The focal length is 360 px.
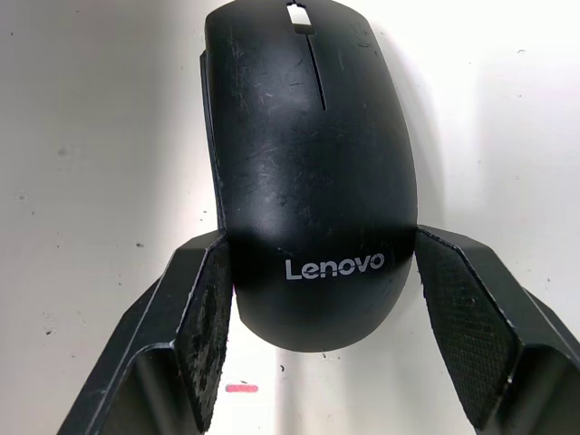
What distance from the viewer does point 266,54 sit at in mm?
98

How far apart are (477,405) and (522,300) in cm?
2.2

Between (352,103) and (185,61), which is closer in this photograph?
(352,103)

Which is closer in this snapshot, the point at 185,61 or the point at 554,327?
the point at 554,327

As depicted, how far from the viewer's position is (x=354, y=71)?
0.335 ft

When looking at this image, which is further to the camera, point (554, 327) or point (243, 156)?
point (243, 156)

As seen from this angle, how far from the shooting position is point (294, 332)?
9.3cm

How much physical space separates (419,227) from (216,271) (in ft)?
0.189

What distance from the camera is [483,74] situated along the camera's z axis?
155 millimetres

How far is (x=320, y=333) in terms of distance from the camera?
3.68 inches

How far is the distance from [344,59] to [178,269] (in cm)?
7.5

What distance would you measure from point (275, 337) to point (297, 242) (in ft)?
0.096

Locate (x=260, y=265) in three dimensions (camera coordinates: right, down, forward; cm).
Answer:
(-0.7, 1.3, 8.8)

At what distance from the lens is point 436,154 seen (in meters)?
0.149

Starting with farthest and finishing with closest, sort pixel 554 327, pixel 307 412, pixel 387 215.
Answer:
pixel 307 412, pixel 387 215, pixel 554 327

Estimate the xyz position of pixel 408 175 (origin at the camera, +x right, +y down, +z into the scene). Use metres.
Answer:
(0.034, -0.012, 0.103)

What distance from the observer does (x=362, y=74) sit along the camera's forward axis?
0.103 meters

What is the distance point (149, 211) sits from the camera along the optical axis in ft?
0.460

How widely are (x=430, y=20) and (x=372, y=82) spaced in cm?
8.0

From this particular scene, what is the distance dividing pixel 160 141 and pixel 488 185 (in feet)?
0.453

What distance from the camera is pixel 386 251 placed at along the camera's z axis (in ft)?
0.302

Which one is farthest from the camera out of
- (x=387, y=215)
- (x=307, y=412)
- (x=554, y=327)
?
(x=307, y=412)

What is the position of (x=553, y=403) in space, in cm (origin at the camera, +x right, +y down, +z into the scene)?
(4.1, 3.0, 5.5)
